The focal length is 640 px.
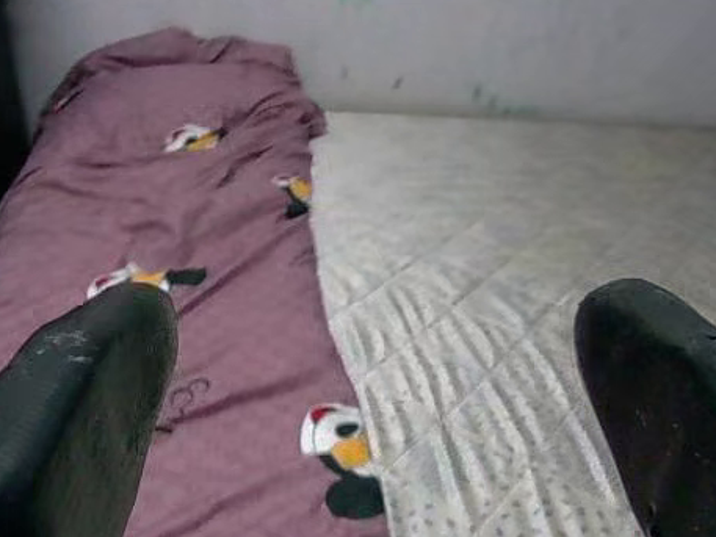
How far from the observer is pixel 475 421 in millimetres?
623

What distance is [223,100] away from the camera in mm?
1120

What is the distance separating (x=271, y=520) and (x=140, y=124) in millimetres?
760

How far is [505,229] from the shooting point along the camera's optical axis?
972 mm

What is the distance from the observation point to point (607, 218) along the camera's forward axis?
1043mm

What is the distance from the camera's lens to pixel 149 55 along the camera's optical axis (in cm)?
116.8

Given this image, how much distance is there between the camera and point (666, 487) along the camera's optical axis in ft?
0.256

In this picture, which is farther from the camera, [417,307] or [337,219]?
[337,219]

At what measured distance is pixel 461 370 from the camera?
26.96 inches

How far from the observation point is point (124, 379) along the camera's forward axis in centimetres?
7.8

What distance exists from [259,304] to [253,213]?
7.67 inches

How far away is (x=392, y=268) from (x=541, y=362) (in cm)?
23.2

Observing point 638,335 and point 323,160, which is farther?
point 323,160

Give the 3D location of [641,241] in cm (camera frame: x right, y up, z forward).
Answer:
(43.2, 4.0, 98.4)

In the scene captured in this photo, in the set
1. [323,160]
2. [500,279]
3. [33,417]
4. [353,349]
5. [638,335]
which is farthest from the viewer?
[323,160]

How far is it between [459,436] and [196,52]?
913 mm

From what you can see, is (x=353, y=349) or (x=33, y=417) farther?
(x=353, y=349)

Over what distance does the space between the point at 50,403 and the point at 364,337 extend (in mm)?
658

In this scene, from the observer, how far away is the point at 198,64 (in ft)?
3.861

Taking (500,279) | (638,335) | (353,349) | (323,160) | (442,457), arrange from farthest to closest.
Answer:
(323,160) > (500,279) > (353,349) > (442,457) > (638,335)

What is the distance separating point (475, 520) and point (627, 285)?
1.576 feet

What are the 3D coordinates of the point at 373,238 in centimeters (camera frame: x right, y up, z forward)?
(2.1, 4.1, 90.9)

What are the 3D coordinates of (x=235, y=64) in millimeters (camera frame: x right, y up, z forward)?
(-231, 383, 1200)
